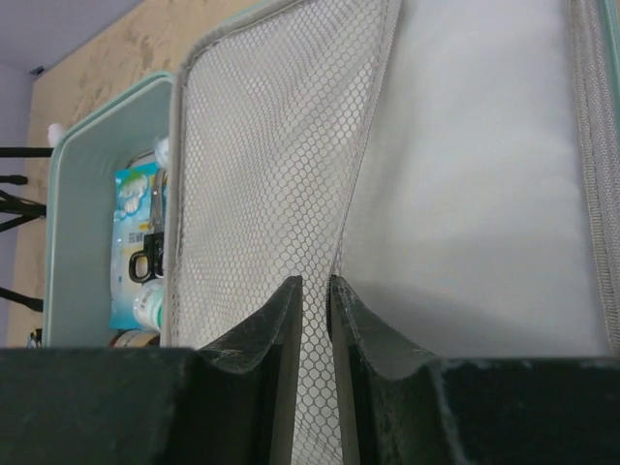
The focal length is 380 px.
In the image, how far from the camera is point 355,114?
7.76 inches

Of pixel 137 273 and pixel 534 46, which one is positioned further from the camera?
pixel 137 273

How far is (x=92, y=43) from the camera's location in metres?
0.564

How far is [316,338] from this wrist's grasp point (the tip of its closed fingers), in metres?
0.037

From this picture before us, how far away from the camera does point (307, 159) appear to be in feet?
0.662

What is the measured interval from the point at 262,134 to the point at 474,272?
14.0 cm

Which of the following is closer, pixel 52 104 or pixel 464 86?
pixel 464 86

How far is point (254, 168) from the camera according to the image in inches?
8.75

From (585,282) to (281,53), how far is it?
0.663 feet

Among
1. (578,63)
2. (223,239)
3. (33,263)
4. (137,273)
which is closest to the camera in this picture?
(578,63)

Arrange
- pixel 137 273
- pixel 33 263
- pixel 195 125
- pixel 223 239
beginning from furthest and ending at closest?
pixel 33 263
pixel 137 273
pixel 195 125
pixel 223 239

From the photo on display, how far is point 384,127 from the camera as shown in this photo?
202 millimetres

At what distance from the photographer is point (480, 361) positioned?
0.033 m

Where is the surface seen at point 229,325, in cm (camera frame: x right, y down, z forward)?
(-4.8, 4.7, 20.8)

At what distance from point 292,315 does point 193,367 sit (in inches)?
2.88

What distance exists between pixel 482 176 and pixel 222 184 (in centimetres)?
14.9

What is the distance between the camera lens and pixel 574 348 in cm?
15.7

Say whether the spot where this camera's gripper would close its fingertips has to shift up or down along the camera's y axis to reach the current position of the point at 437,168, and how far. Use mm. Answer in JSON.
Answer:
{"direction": "up", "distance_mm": 53}

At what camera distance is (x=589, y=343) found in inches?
6.15

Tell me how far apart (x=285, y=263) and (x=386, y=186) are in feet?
0.215

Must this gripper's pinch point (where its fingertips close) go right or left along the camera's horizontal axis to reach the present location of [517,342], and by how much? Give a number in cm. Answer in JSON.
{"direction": "right", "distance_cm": 8.8}

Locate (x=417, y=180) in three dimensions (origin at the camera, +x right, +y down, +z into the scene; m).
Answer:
(0.050, -0.029, 0.192)

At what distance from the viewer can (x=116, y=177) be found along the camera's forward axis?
0.437 meters

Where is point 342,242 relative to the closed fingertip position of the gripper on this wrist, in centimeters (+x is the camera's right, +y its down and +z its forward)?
(1.4, -1.6, 5.2)

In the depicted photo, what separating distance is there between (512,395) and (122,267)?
0.436 meters

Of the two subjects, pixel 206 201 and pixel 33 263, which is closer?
pixel 206 201

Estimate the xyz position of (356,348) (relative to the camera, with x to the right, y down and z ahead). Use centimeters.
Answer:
(0.8, 2.3, 7.9)
